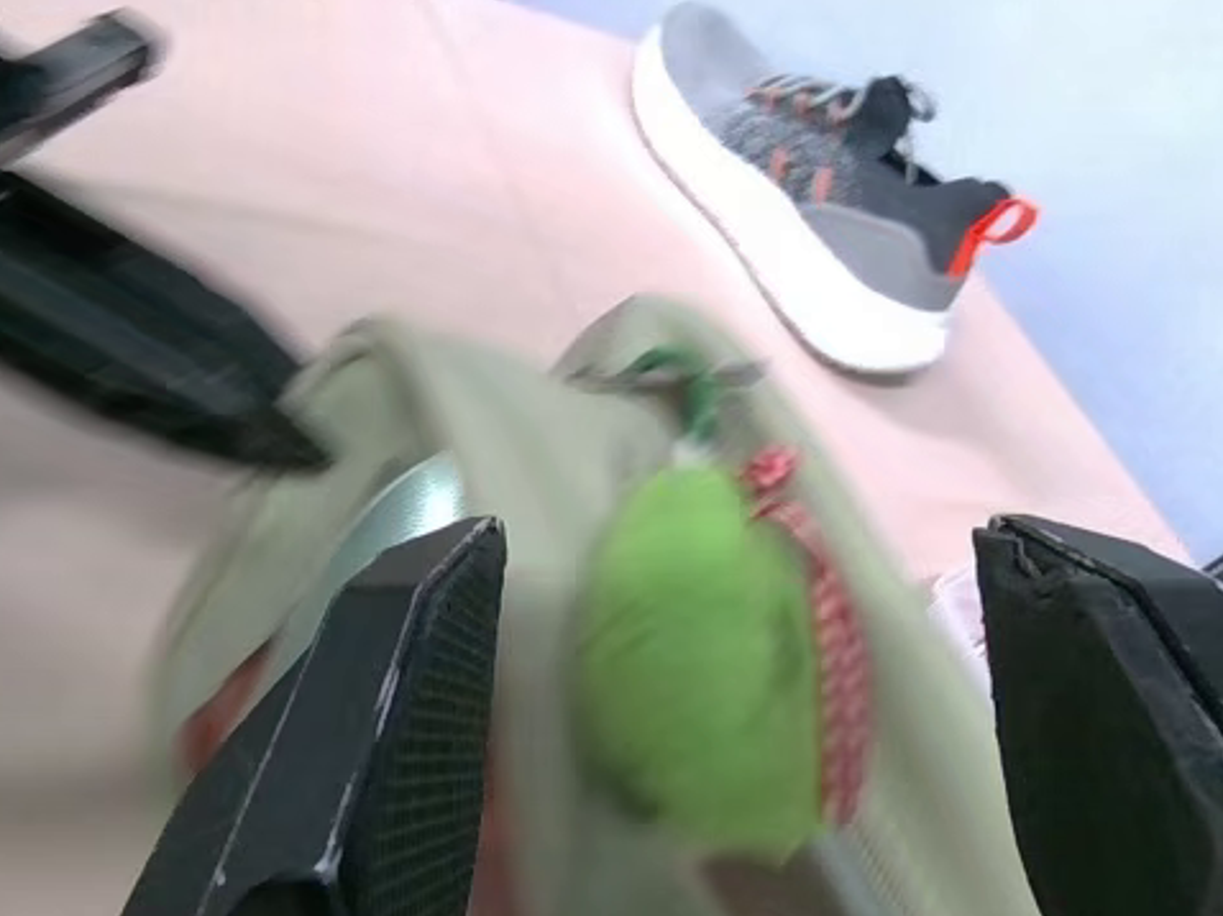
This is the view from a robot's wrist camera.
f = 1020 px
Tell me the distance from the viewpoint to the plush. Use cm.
13.1 centimetres.
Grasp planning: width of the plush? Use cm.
4.0 centimetres.
